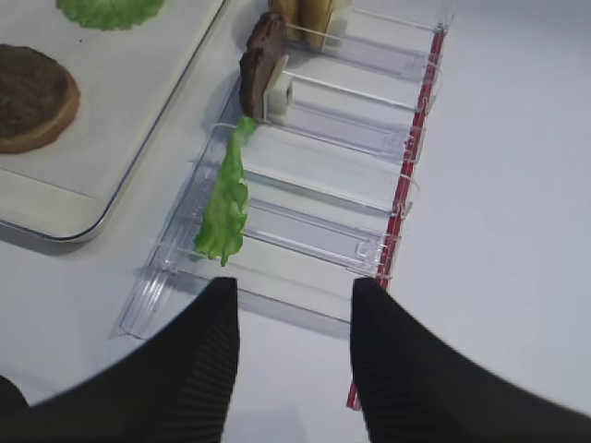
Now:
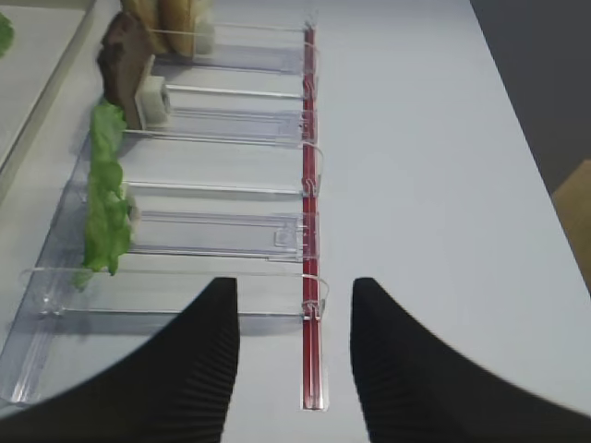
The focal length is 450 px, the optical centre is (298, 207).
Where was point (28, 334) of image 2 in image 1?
[149, 282]
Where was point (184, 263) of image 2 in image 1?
[275, 253]
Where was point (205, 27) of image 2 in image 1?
[339, 24]
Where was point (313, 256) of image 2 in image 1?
[386, 276]
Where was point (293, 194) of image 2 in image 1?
[382, 210]
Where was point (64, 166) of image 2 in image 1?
[195, 140]
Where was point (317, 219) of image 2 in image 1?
[398, 242]
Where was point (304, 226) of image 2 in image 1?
[384, 246]
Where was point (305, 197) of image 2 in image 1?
[392, 217]
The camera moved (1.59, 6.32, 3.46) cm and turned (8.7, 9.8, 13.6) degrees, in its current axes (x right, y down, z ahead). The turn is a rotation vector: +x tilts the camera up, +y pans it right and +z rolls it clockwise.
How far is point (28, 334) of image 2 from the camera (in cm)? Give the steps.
In image 1: (149, 282)
Lens distortion: small
Corrected for the turn = (149, 282) rotated by (-8.7, -9.8, -13.6) degrees = (83, 410)
Disparity in y = 410 − 334 = 76 px
Pixels from centre = 410 − 207 = 203 px
Depth = (focal length × move down − pixels from centre × move ahead) ÷ disparity = (450 × 6.32 − 203 × 3.46) ÷ 76 = (2844 − 702.38) ÷ 76 = 2141.62 ÷ 76 = 28.2 cm
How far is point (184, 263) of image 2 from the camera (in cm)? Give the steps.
In image 1: (275, 253)
Lens distortion: small
Corrected for the turn = (275, 253) rotated by (-8.7, -9.8, -13.6) degrees = (216, 339)
Disparity in y = 339 − 263 = 76 px
Pixels from centre = 339 − 207 = 132 px
Depth = (focal length × move down − pixels from centre × move ahead) ÷ disparity = (450 × 6.32 − 132 × 3.46) ÷ 76 = (2844 − 456.72) ÷ 76 = 2387.28 ÷ 76 = 31.4 cm
